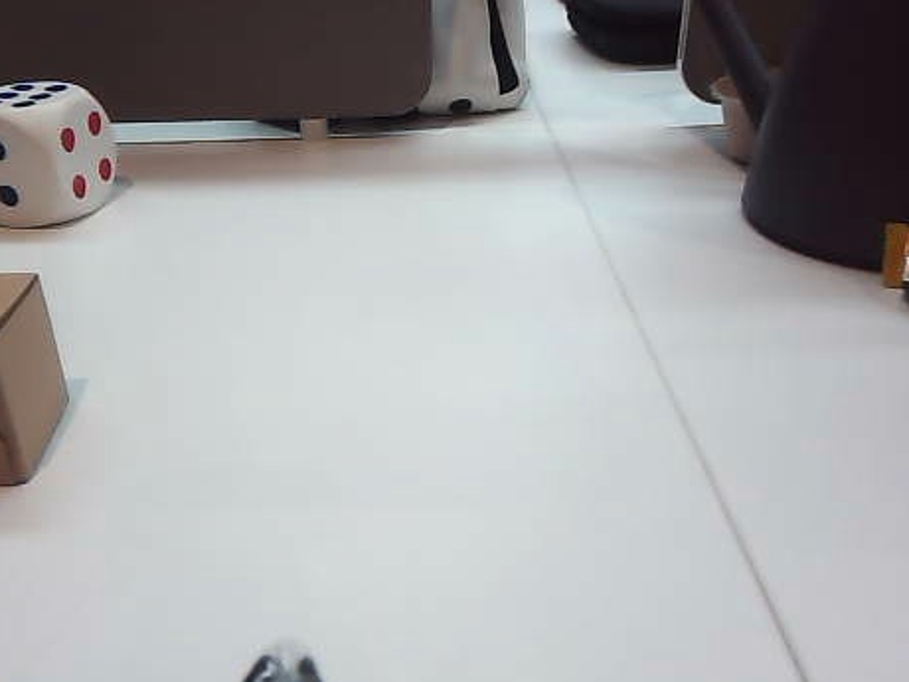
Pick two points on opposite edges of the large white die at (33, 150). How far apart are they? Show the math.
Actual size ≈ 10.3 cm
Opposite edges: (33, 82), (33, 226)
Size in the image = 226 - 82 = 144 px
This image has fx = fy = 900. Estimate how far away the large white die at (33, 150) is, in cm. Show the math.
Depth = focal length * actual size / size in the image = 900 * 10.3 / 144 = 64.4 cm
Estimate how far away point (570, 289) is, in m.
0.508
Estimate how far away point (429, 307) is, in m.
0.495
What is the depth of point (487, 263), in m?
0.543
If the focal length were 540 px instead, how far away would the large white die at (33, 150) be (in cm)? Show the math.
Depth = focal length * actual size / size in the image = 540 * 10.3 / 144 = 38.6 cm
